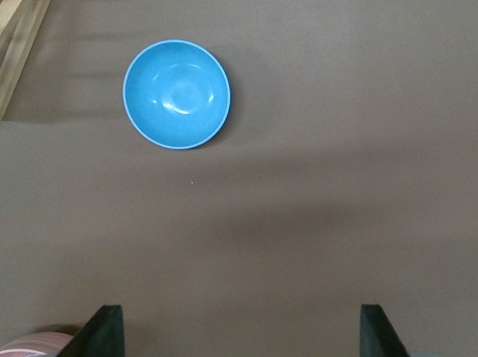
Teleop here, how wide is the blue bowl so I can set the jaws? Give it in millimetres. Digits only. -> 131
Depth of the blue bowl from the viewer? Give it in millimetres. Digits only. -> 533
